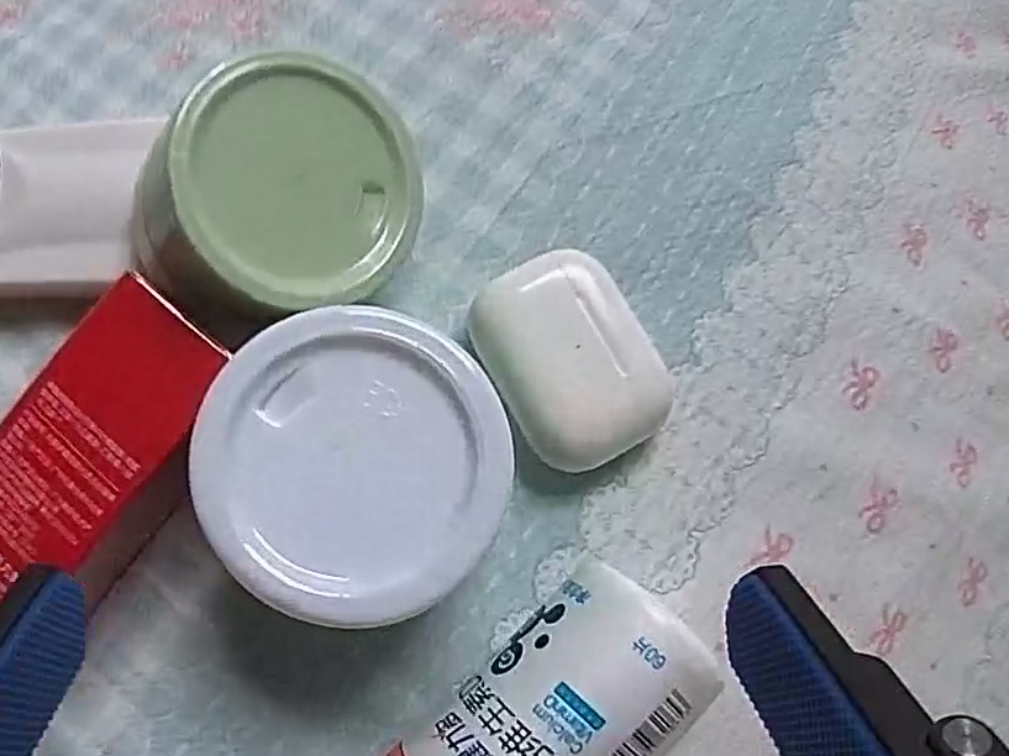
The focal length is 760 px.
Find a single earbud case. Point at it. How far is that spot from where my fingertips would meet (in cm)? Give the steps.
Where the fingertips would meet: at (409, 567), depth ≈ 12.9 cm
Single earbud case: at (568, 362), depth ≈ 19.1 cm
Ahead = object depth − fingertip depth = 19.1 − 12.9 = 6.2 cm
Right of the fingertips ≈ 4.1 cm
Down from the fingertips ≈ -3.5 cm
Distance = √(ahead² + right² + down²) = √(6.2² + 4.1² + (-3.5)²) = 8.2 cm
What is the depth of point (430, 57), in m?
0.234
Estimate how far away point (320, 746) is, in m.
0.179
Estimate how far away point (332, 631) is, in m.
0.189
